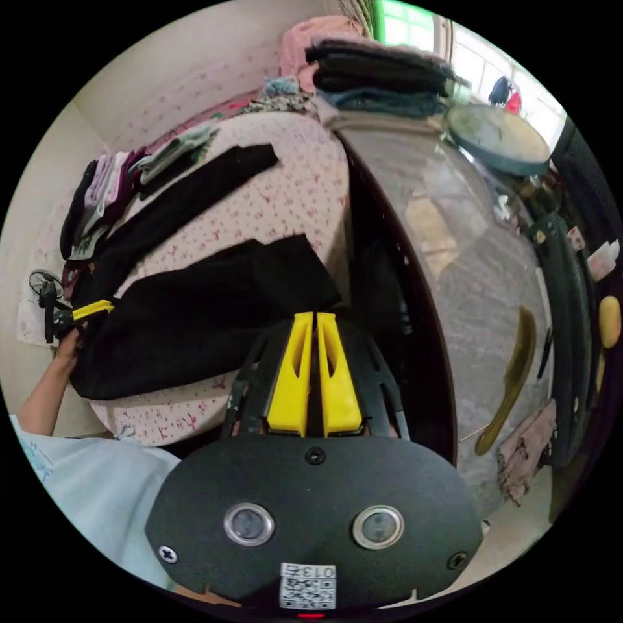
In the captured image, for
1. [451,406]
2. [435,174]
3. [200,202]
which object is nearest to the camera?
[451,406]

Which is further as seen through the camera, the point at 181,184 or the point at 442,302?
the point at 181,184

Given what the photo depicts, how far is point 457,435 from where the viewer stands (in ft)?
0.49

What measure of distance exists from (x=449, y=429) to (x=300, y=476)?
24.1cm

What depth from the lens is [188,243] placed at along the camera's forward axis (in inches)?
11.47

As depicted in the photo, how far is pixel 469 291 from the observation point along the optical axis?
0.601 ft

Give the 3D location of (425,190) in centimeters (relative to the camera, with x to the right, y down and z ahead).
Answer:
(18.7, -20.9, 22.5)

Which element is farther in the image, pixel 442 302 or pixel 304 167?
pixel 304 167

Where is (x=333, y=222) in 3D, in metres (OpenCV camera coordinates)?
(0.032, -0.141, 0.255)

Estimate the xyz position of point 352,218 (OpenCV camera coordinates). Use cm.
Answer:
(6.6, -16.6, 28.0)

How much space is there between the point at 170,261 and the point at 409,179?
47.2 centimetres

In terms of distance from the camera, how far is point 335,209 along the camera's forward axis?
0.26 meters

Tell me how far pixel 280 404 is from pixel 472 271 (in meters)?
0.28

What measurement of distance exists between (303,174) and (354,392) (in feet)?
1.24

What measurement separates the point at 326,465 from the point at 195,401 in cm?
27.2

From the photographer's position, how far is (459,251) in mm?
196

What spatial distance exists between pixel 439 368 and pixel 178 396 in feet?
1.26

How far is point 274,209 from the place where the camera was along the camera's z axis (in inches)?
10.87

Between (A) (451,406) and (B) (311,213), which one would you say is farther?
(B) (311,213)

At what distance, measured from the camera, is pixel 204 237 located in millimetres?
286

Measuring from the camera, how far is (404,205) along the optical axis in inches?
8.77

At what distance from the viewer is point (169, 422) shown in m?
0.22

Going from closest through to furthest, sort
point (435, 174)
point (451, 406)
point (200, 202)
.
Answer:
1. point (451, 406)
2. point (435, 174)
3. point (200, 202)
